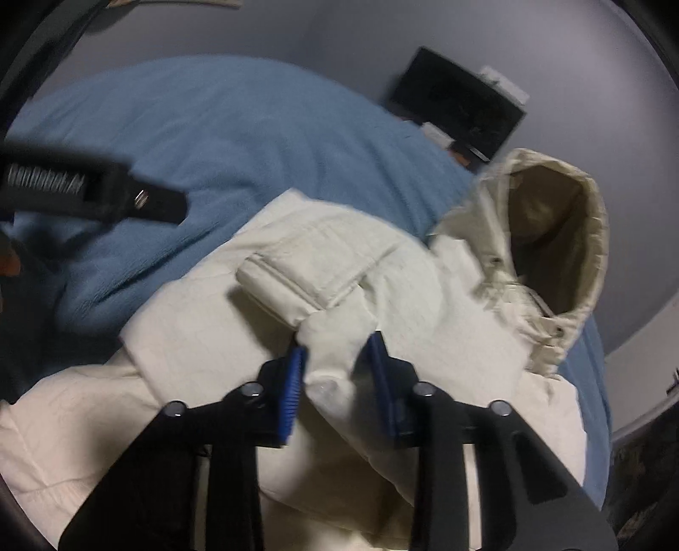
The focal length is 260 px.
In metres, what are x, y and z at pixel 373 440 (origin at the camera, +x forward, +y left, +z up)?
(0.095, -0.015, -0.070)

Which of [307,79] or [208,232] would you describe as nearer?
[208,232]

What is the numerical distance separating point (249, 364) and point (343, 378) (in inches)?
2.24

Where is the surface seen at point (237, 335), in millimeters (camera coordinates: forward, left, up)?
(143, 59, -34)

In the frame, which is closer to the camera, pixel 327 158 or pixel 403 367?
pixel 403 367

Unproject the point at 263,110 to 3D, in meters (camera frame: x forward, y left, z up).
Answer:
(0.399, 0.138, 0.309)

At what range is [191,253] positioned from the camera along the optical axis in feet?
0.65

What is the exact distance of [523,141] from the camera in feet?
3.57

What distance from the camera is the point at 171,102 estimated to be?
313 mm

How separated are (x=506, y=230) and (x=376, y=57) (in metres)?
1.77

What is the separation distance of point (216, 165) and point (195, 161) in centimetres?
3.0

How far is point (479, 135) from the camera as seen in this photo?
3.919ft

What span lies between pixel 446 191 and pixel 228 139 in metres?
0.43

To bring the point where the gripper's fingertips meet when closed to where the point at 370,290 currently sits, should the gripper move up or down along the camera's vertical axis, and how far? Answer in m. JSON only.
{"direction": "up", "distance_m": 0.029}

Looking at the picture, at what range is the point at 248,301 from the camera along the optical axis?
0.16 m

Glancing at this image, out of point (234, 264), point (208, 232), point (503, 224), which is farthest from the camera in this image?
point (503, 224)

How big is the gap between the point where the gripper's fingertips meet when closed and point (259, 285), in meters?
0.05

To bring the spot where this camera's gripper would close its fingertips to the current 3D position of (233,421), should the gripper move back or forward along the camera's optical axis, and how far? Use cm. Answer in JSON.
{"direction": "back", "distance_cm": 6.5}

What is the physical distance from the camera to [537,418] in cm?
20.3

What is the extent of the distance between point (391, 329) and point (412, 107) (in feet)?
5.33

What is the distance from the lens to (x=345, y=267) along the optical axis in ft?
0.49

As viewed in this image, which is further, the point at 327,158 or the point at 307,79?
the point at 307,79

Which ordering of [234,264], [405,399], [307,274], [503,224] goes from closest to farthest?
[405,399]
[307,274]
[234,264]
[503,224]

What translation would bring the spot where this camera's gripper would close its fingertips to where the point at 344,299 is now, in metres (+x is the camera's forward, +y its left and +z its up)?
(0.007, -0.002, 0.025)

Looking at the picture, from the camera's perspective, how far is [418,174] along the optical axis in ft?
1.58

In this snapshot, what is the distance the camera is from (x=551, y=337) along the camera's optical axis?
231 mm
